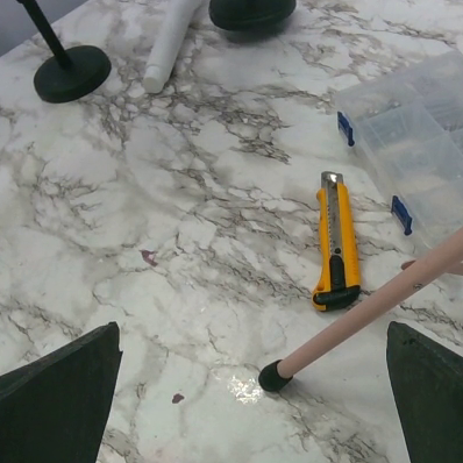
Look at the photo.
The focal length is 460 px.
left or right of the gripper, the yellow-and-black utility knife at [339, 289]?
right

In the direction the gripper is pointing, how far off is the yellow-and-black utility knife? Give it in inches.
approximately 6 in

